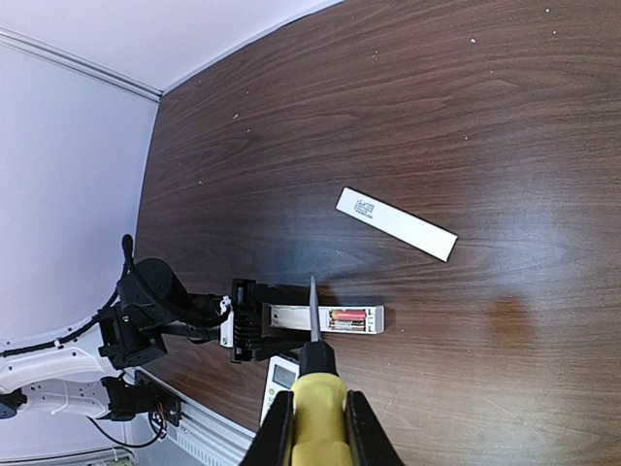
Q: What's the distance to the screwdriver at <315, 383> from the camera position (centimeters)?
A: approximately 9.1 centimeters
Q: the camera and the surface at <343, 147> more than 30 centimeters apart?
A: yep
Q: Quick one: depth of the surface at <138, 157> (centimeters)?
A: approximately 79.7 centimeters
